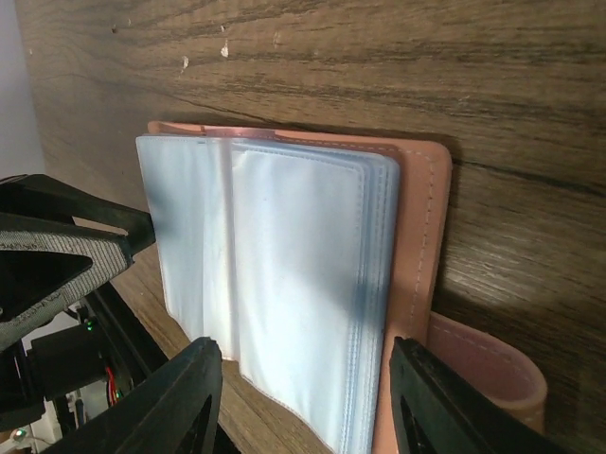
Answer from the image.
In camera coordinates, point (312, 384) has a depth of 0.12 metres.
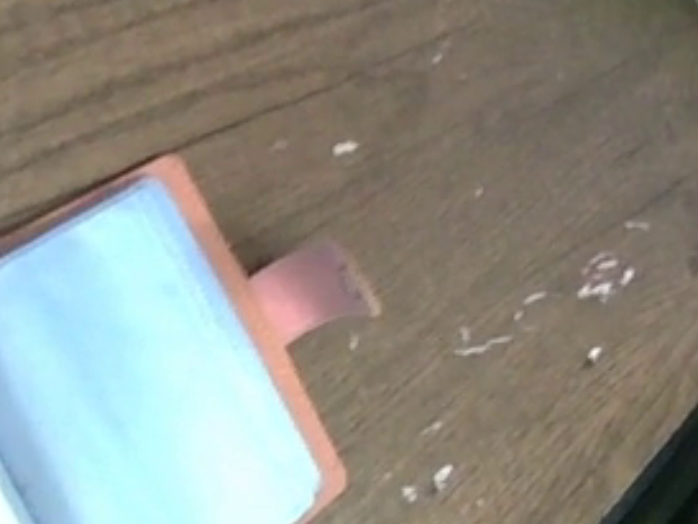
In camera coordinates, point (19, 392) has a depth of 0.23 metres.
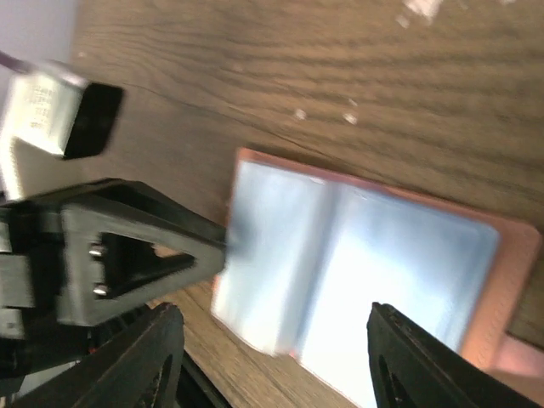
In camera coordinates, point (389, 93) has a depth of 0.15 metres.
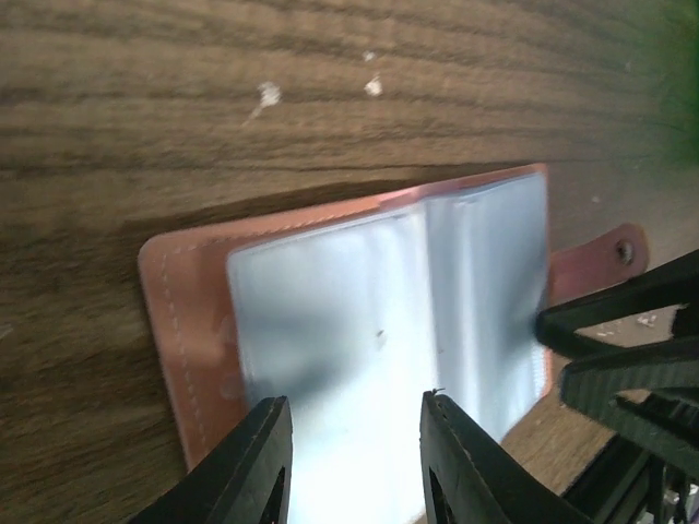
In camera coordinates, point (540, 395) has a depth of 0.19 metres.
